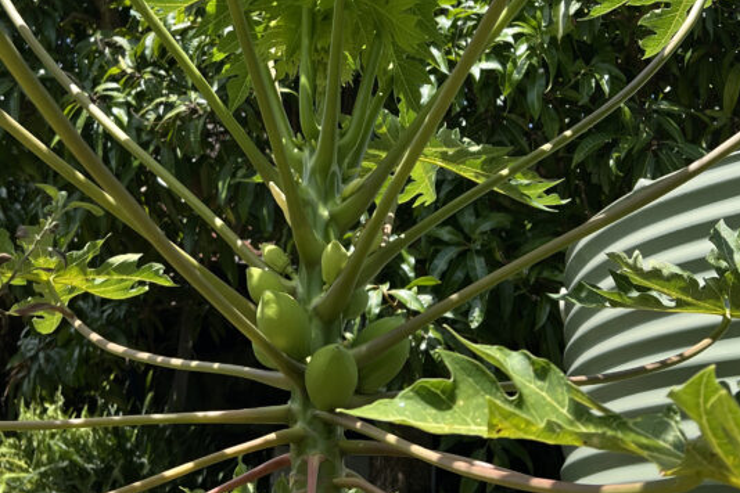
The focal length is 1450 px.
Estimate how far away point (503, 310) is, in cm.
474.8
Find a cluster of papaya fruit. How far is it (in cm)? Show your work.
Position in the image: (300, 331)
Endpoints: (262, 248), (374, 389)
Apparent span = √((374 − 262)² + (389 − 248)²) = 180 px
Actual span ≈ 23.8 cm
Distance from the camera = focal length × actual span / apparent span = 1450 × 23.8 / 180 = 191.7 cm
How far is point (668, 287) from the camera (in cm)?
199.6
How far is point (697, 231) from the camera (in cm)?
252.1
